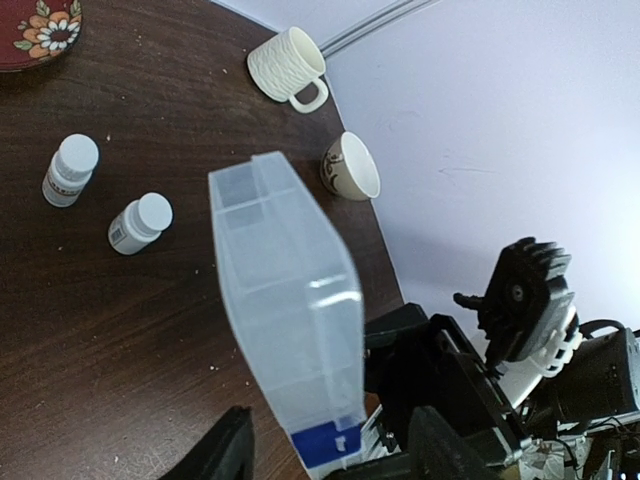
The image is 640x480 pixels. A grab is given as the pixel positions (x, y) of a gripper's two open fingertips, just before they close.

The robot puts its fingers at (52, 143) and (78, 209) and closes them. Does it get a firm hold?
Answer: Yes

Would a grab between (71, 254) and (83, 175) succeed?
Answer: No

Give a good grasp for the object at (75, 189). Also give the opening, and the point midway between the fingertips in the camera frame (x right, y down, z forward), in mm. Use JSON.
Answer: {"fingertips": [[38, 158], [97, 190]], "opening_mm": 53, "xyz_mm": [-188, -54, 188]}

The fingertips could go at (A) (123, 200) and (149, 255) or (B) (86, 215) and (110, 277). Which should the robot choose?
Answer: A

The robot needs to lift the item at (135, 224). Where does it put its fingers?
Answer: [[115, 199], [158, 253]]

